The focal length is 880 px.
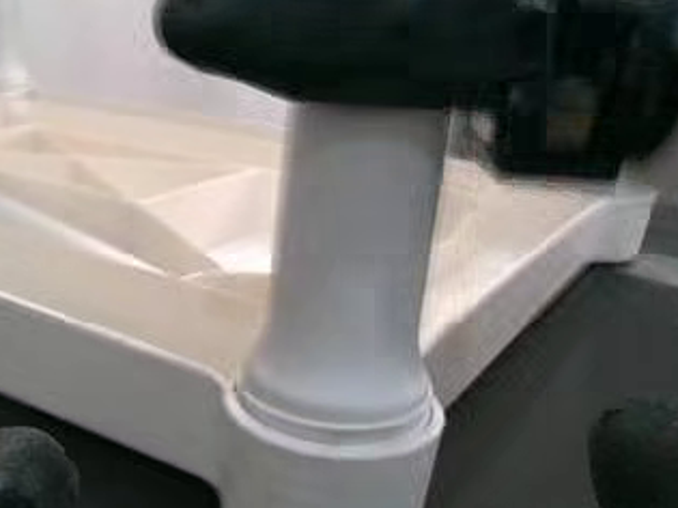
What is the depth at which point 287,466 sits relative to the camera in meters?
0.201

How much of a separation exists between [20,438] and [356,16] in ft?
0.346

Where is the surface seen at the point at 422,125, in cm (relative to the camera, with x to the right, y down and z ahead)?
(1.7, -2.6, 18.8)

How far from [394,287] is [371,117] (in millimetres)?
39

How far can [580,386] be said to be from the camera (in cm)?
34.7

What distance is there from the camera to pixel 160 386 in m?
0.233

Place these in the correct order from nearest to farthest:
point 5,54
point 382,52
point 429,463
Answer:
point 382,52
point 429,463
point 5,54

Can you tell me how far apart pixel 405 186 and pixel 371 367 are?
0.042 meters

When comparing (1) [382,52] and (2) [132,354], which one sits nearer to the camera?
(1) [382,52]

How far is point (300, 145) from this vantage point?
19.3 cm

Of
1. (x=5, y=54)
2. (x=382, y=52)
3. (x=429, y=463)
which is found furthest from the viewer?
(x=5, y=54)

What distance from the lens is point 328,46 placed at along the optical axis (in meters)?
0.170

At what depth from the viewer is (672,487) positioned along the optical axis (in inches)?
3.31

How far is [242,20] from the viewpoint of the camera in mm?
170

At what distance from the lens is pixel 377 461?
0.648 ft

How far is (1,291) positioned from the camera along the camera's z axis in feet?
0.856

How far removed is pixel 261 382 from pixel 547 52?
9.7 centimetres

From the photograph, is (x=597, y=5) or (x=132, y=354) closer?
(x=597, y=5)

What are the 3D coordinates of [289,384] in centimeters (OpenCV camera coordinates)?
(-1.2, 3.1, 20.5)

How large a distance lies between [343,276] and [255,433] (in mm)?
44

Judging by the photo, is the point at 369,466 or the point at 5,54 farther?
the point at 5,54

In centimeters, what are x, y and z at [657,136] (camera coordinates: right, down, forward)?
(6.5, -2.3, 18.7)

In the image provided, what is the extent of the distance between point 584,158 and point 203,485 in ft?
0.435
